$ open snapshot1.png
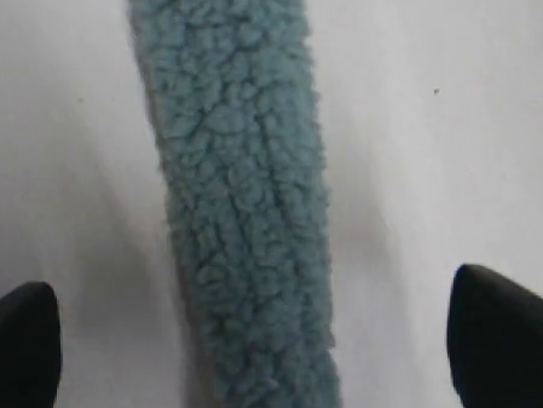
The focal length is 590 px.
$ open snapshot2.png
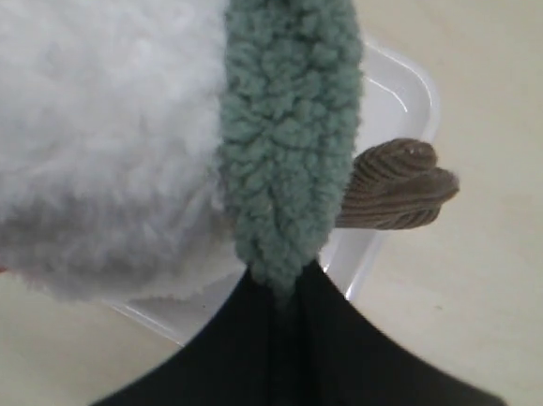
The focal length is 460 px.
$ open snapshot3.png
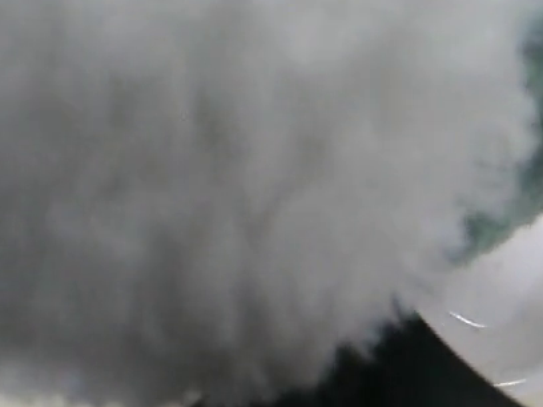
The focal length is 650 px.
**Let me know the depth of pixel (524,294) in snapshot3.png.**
Approximately 20.1 centimeters

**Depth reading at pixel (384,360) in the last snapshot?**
Approximately 8.5 centimeters

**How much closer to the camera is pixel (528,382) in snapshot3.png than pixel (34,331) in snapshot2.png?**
4.0 centimeters

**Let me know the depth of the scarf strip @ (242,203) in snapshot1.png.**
Approximately 12.0 centimeters

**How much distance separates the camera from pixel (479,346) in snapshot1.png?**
Approximately 11.0 centimeters

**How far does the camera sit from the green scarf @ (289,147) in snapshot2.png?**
Approximately 10.8 centimeters

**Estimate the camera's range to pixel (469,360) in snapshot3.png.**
Approximately 20.5 centimeters

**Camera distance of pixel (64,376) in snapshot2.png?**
Approximately 23.8 centimeters

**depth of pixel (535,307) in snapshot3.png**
Approximately 20.1 centimeters

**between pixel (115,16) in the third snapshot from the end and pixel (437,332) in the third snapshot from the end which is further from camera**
Pixel (437,332) in the third snapshot from the end

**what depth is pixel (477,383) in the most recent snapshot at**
Approximately 7.8 centimeters

